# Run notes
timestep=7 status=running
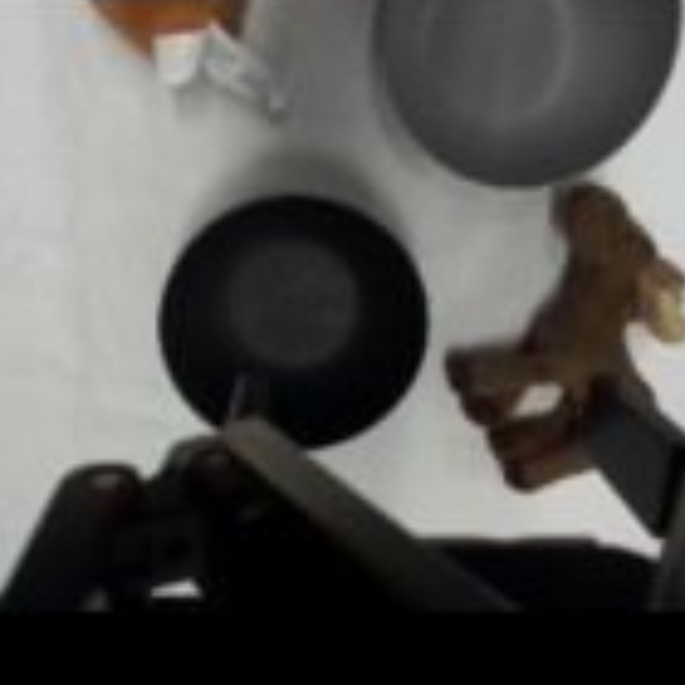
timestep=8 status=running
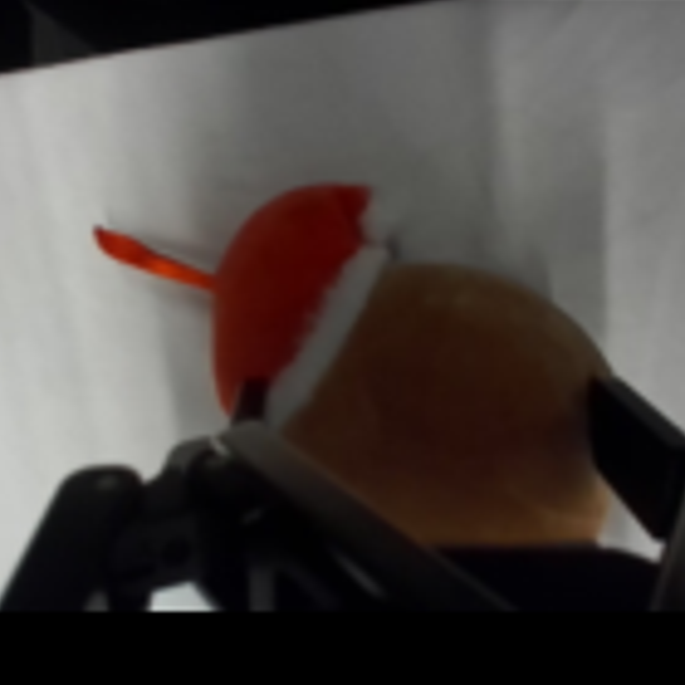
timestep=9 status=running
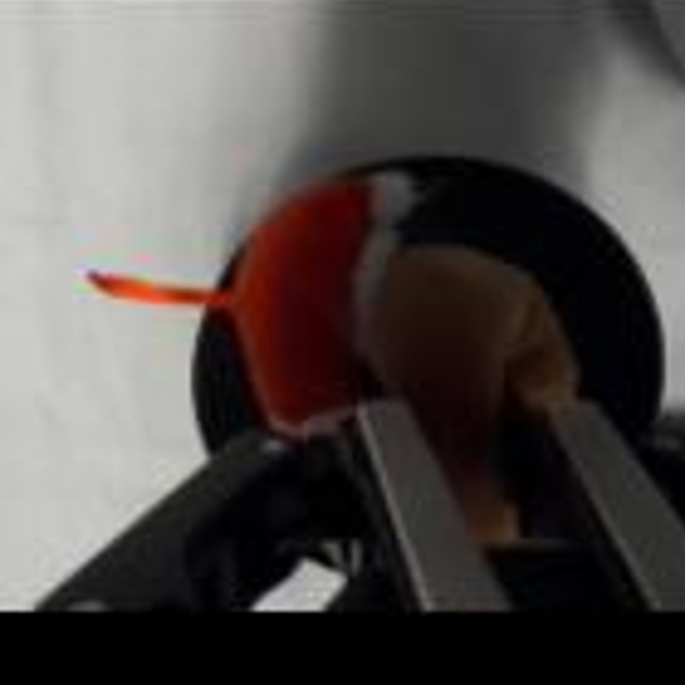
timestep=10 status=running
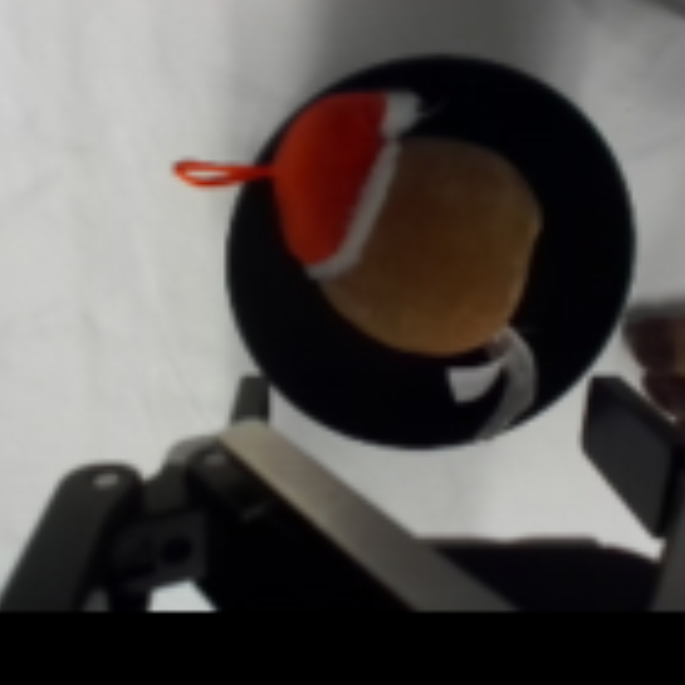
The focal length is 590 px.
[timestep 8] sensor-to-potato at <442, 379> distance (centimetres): 14.6
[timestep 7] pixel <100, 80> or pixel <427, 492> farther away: pixel <427, 492>
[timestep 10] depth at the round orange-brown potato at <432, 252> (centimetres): 22.6
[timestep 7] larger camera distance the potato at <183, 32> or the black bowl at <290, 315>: black bowl
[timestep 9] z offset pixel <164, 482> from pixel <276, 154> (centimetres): 5.5
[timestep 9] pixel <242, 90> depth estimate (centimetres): 24.6
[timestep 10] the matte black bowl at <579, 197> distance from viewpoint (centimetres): 26.5
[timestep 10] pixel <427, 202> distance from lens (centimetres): 22.5
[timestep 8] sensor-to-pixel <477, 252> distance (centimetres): 20.5
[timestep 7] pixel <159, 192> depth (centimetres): 40.7
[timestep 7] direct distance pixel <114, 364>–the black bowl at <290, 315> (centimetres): 14.0
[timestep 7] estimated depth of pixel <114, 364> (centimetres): 44.5
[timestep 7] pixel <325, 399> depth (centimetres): 44.4
